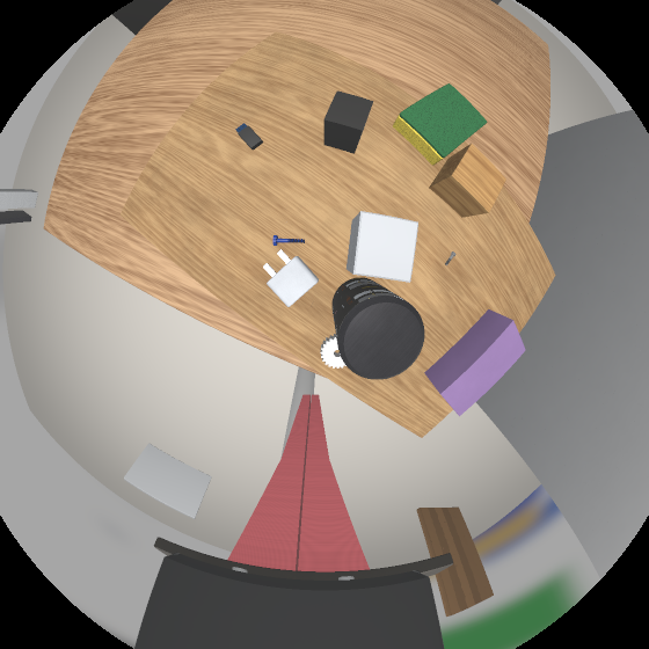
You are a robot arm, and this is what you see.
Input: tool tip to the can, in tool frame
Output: You'd move 4.6 centimeters to the right, 5.4 centimeters up and 0.6 centimeters forward.
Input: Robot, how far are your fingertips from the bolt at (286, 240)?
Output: 17.1 centimeters, roughly.
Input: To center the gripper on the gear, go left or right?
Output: Hmm, right.
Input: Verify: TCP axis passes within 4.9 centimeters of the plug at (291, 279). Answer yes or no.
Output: No
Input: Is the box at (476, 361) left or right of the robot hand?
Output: Confirmed: right.
